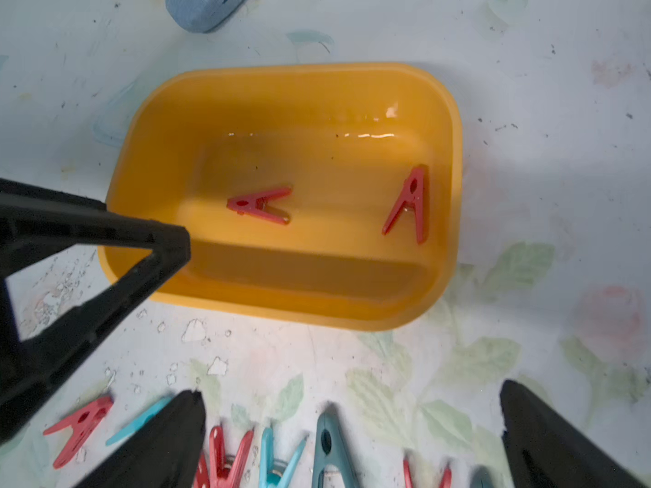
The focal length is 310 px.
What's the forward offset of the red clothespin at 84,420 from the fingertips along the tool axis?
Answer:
around 94 millimeters
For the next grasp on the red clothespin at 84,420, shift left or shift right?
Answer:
left
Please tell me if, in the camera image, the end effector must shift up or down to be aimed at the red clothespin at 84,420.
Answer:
down
